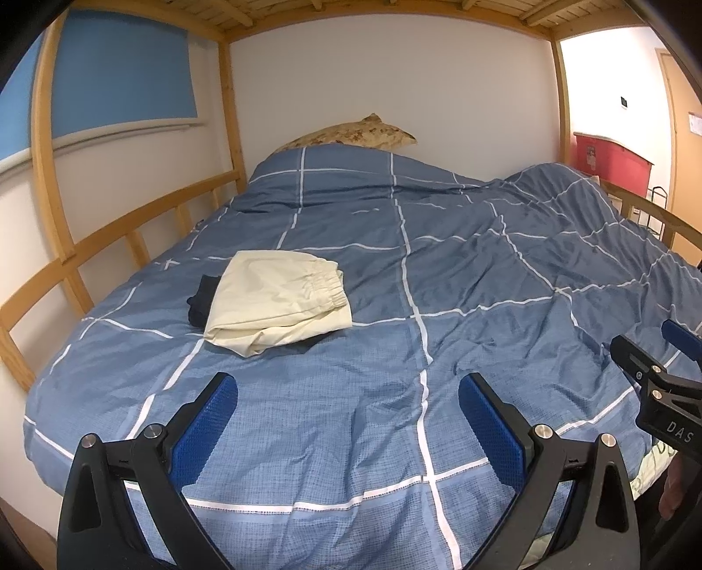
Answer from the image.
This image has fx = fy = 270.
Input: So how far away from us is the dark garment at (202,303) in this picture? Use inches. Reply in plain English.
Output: It's about 15.5 in away.
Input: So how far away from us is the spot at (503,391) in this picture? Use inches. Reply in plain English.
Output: It's about 9.9 in away.
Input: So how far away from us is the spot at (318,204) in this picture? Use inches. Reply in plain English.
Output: It's about 35.7 in away.
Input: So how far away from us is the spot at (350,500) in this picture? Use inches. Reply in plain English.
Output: It's about 6.6 in away.
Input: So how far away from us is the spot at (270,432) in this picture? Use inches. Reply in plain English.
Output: It's about 8.8 in away.
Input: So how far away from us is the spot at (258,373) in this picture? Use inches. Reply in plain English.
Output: It's about 12.4 in away.
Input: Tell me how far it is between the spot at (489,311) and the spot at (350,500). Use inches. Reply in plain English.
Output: Approximately 14.3 in.
